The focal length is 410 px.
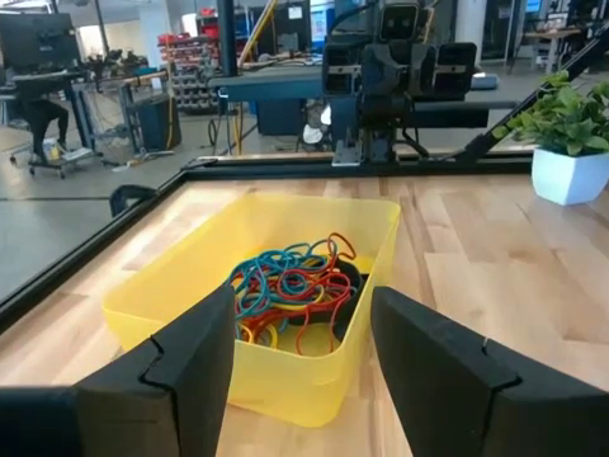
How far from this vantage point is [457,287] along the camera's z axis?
38.9 centimetres

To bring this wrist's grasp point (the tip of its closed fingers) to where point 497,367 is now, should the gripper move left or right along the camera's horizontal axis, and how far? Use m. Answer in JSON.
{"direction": "right", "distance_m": 0.030}

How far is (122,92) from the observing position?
338.3 cm

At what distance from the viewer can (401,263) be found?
424 mm

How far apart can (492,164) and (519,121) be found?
0.079 meters

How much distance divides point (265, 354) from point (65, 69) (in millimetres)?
3826

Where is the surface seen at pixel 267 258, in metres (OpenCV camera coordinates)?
(-0.034, 0.026, 0.363)

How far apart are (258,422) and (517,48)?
14.465 feet

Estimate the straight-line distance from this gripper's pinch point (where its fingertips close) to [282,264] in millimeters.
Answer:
253

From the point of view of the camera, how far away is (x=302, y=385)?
0.237 metres

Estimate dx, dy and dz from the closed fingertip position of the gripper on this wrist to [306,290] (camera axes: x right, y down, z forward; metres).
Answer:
(0.001, 0.028, 0.214)

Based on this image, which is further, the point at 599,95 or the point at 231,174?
the point at 231,174

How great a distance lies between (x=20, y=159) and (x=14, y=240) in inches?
62.60

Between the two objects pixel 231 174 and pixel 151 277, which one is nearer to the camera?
pixel 151 277

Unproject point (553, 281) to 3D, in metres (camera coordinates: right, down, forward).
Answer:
(0.228, 0.049, 0.397)

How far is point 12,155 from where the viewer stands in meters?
3.362

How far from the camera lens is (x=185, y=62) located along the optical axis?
146.57 inches

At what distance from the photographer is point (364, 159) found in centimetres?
68.4

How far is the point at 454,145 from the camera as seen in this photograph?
768 millimetres

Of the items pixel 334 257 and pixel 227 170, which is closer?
pixel 334 257

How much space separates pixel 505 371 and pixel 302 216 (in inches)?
15.24

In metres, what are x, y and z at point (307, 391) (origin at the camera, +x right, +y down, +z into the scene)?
(0.001, 0.095, 0.239)

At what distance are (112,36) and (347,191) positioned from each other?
4285 millimetres

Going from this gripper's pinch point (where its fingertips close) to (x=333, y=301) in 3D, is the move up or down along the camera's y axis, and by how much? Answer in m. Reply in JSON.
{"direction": "down", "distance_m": 0.036}

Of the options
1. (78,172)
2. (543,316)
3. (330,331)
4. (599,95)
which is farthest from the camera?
(78,172)

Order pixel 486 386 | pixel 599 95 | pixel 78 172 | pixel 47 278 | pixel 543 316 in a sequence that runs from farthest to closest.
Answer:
pixel 78 172, pixel 599 95, pixel 47 278, pixel 543 316, pixel 486 386

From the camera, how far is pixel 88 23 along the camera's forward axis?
3777 mm
